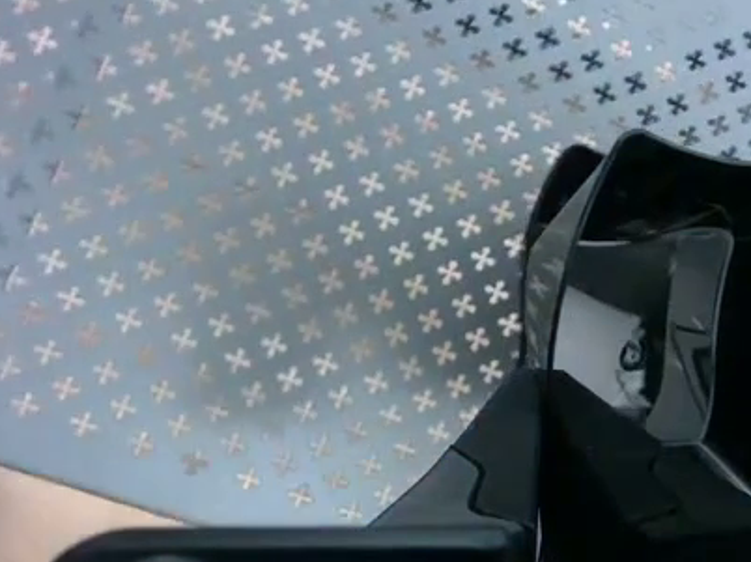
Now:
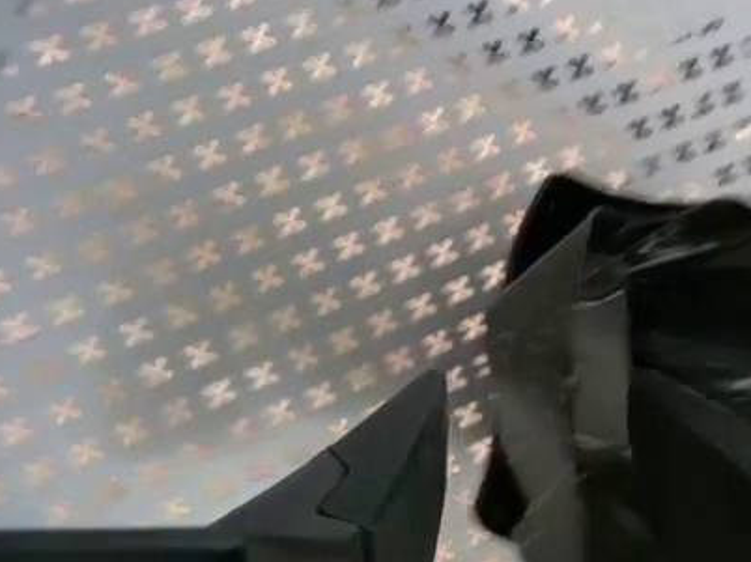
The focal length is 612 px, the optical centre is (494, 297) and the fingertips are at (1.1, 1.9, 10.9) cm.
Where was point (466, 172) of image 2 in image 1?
[489, 155]
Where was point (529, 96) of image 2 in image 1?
[545, 87]
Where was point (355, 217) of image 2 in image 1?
[393, 193]
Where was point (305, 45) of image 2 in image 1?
[350, 46]
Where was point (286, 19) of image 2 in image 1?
[335, 24]
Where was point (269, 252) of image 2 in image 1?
[317, 224]
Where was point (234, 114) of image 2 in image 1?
[290, 104]
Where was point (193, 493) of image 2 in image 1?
[266, 466]
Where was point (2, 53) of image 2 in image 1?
[104, 57]
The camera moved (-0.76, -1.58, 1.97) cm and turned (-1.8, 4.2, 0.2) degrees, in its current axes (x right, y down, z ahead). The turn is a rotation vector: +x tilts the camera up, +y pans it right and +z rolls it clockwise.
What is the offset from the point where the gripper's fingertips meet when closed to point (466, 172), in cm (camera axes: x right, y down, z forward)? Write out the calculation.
In image 1: (489, 155)
Lens distortion: small
With the camera's turn undone = (489, 155) rotated by (1.8, -4.2, -0.2) degrees = (443, 134)
Disparity in y = 134 − 172 = -38 px
Pixels from centre = 134 − 297 = -163 px
Depth = (focal length × move down − pixels from centre × move ahead) ÷ disparity = (612 × (-1.58) − (-163) × 1.97) ÷ (-38) = (-966.96 − (-321.11)) ÷ (-38) = -645.85 ÷ (-38) = 17.0 cm
Right of the camera = (x − centre x) × depth ÷ focal length = (466 − 494) × 17.0 ÷ 612 = -0.8 cm
Down from the camera = (y − centre y) × depth ÷ focal length = (172 − 297) × 17.0 ÷ 612 = -3.5 cm
From the fingertips = (right, down, depth) − fingertips = (-0.8, -3.5, 17.0) − (1.1, 1.9, 10.9) = (-1.9, -5.4, 6.1) cm
Between the fingers? no
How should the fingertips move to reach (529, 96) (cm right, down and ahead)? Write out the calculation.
In image 1: (545, 87)
Lens distortion: small
With the camera's turn undone = (545, 87) rotated by (1.8, -4.2, -0.2) degrees = (500, 66)
Disparity in y = 66 − 96 = -30 px
Pixels from centre = 66 − 297 = -231 px
Depth = (focal length × move down − pixels from centre × move ahead) ÷ disparity = (612 × (-1.58) − (-231) × 1.97) ÷ (-30) = (-966.96 − (-455.07)) ÷ (-30) = -511.89 ÷ (-30) = 17.1 cm
Right of the camera = (x − centre x) × depth ÷ focal length = (529 − 494) × 17.1 ÷ 612 = 1.0 cm
Down from the camera = (y − centre y) × depth ÷ focal length = (96 − 297) × 17.1 ÷ 612 = -5.6 cm
From the fingertips = (right, down, depth) − fingertips = (1.0, -5.6, 17.1) − (1.1, 1.9, 10.9) = (-0.1, -7.5, 6.2) cm
Between the fingers? no
